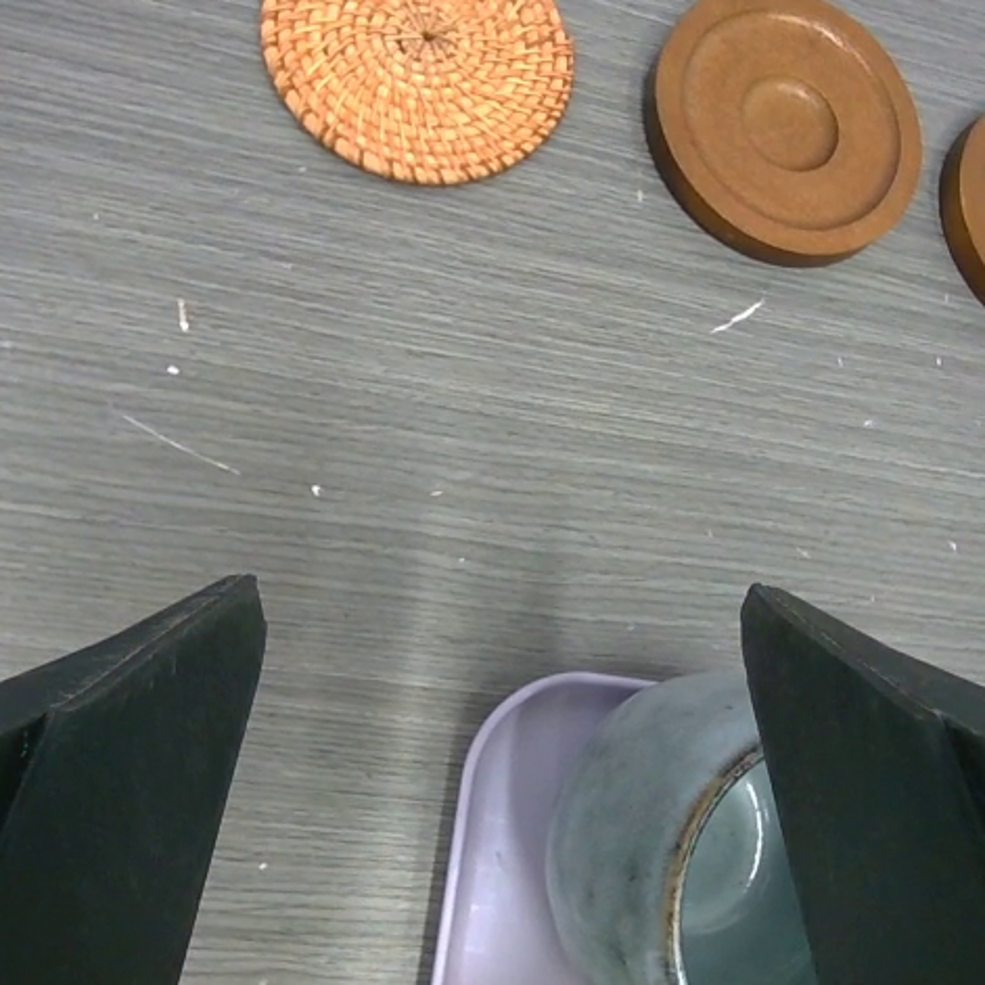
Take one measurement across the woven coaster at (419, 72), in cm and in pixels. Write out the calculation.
Actual size ≈ 10.0 cm
Edges: (277, 93), (569, 93)
Size in the image = 569 - 277 = 292 px
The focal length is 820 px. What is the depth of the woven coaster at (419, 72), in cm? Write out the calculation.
Depth = focal length × actual size / size in the image = 820 × 10.0 / 292 = 28.1 cm
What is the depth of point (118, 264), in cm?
24.7
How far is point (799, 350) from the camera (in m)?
0.295
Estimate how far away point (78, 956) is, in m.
0.086
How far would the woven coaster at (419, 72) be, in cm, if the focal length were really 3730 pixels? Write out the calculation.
Depth = focal length × actual size / size in the image = 3730 × 10.0 / 292 = 127.7 cm
